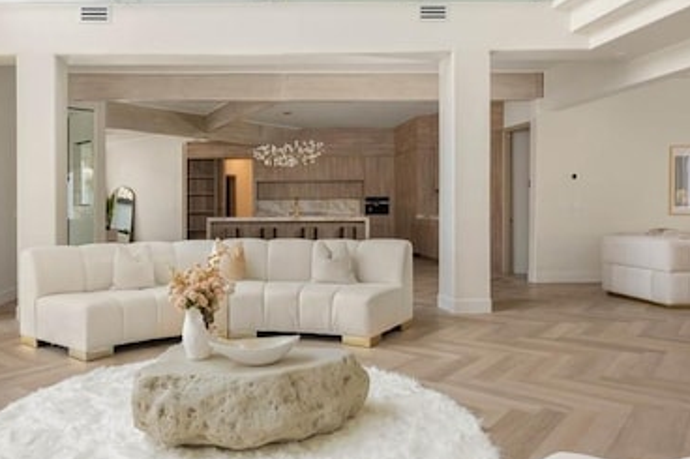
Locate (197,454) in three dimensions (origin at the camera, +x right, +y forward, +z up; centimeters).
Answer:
(-68, 255, -103)

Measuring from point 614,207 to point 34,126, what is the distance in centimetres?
776

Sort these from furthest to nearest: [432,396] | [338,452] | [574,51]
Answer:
1. [574,51]
2. [432,396]
3. [338,452]

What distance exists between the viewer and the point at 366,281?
533 cm

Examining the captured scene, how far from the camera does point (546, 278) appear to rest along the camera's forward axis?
8459 millimetres

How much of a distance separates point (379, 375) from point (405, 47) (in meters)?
3.48

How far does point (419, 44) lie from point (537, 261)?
4007mm

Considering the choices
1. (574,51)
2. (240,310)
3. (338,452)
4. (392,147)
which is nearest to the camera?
(338,452)

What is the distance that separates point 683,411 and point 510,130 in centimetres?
626

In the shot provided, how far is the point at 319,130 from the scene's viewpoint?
12.2 metres

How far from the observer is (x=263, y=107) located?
340 inches

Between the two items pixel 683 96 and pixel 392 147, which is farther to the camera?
pixel 392 147

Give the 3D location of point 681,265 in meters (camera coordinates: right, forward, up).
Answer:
(3.55, 6.71, -0.36)

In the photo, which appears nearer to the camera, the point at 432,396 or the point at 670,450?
the point at 670,450

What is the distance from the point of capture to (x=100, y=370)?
371 cm

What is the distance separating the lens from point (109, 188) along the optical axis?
482 inches

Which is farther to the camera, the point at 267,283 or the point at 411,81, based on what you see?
the point at 411,81

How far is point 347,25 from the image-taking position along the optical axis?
568 centimetres

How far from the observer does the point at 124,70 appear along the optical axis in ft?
22.1

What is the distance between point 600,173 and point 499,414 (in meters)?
6.31

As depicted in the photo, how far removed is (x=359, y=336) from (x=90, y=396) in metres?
2.19

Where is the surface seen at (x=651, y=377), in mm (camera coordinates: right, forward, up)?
(1981, 4130, -963)

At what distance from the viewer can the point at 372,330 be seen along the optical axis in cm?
466
